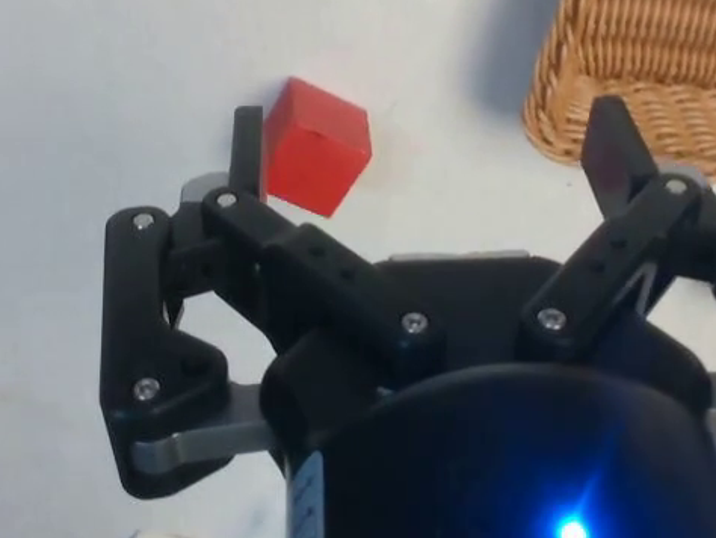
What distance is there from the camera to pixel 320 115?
0.501 m

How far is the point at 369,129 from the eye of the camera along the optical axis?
21.48 inches

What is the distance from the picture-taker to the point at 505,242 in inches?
23.99

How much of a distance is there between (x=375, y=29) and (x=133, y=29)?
0.132m

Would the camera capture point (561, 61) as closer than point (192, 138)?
Yes

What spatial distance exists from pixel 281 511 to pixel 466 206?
34.4cm

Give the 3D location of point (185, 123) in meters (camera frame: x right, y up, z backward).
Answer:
(-0.102, 0.086, -0.535)

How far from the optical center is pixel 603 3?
0.489 metres

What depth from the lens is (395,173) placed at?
568mm

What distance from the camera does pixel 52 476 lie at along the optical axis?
0.739 m

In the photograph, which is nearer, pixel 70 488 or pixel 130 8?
pixel 130 8

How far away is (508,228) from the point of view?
602mm

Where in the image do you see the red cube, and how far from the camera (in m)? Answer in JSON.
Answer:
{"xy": [314, 148], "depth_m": 0.493}

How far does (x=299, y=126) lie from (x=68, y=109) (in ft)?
0.472

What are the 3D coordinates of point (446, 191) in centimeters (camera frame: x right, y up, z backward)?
(5.5, 4.9, -57.9)

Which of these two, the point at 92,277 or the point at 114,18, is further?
the point at 92,277

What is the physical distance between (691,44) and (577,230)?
0.142m

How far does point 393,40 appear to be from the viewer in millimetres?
509
